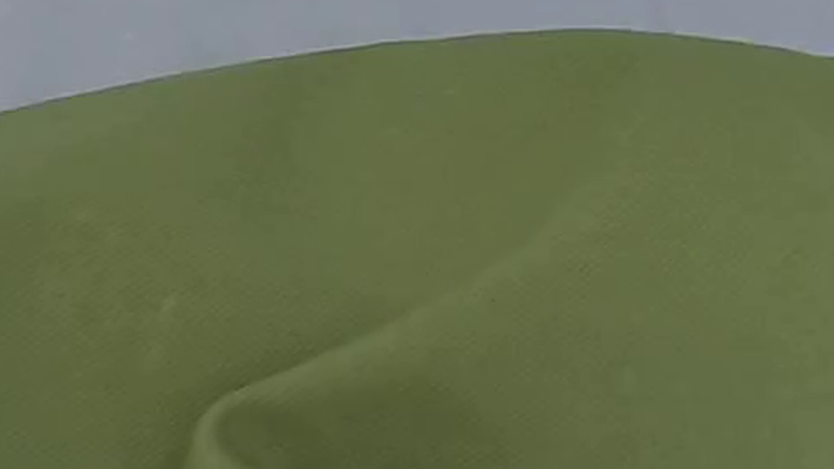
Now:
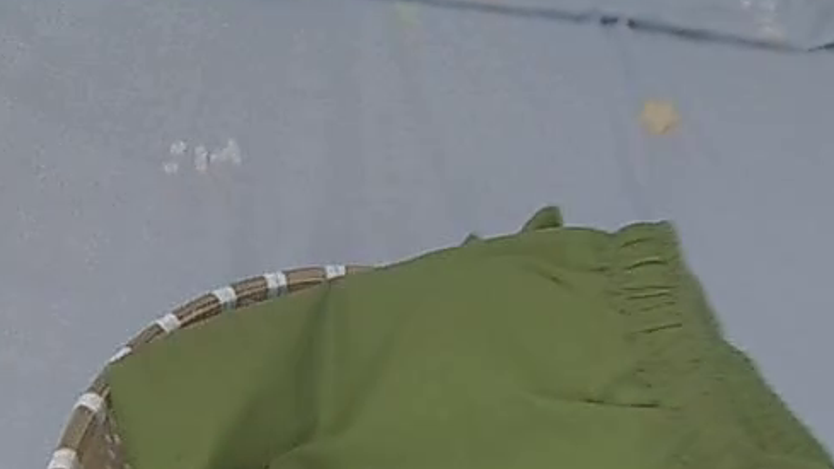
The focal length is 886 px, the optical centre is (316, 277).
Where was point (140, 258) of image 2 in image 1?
out of view
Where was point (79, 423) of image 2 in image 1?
out of view
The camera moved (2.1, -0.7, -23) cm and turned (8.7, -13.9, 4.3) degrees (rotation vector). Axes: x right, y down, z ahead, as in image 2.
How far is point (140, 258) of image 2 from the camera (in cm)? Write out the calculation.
Same point in image 1: out of view, so can't triangulate
Depth by eye ≈ 51.4 cm
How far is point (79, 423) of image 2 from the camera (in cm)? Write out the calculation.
Same point in image 1: out of view, so can't triangulate
Depth by eye ≈ 34.2 cm
